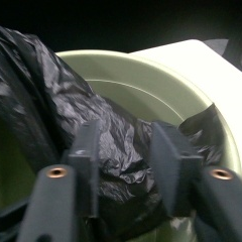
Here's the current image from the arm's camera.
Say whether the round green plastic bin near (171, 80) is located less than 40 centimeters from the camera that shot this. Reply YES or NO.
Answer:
YES
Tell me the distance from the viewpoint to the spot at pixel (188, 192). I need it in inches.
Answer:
3
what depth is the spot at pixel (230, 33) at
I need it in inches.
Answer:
59
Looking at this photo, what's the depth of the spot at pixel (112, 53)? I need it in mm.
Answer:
217
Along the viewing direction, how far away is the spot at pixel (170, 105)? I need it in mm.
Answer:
210
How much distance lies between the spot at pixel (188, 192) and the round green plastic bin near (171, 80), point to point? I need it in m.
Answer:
0.14
